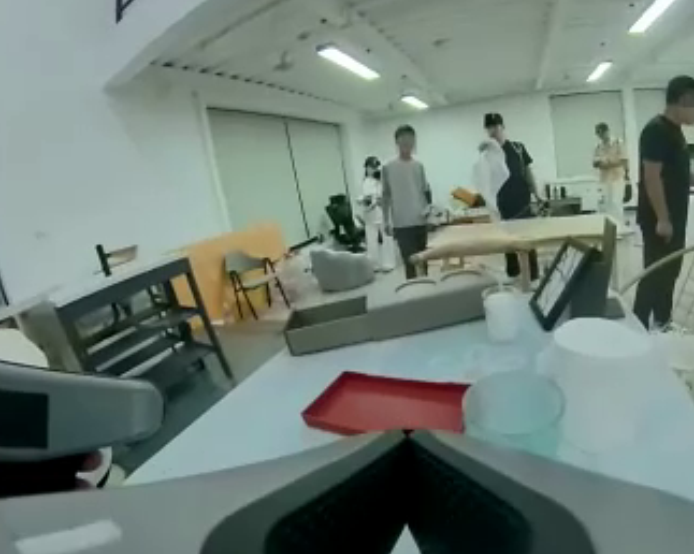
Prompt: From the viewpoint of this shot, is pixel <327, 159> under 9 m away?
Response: yep

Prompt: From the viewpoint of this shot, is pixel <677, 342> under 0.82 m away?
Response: yep

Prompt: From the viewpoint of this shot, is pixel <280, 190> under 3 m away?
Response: nope

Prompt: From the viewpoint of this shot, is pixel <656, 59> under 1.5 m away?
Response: nope

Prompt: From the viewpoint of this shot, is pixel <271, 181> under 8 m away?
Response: yep

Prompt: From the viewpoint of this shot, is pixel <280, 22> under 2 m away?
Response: nope

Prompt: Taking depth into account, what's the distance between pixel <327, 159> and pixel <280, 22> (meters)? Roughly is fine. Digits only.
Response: 3.1

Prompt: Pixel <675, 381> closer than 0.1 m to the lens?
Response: nope

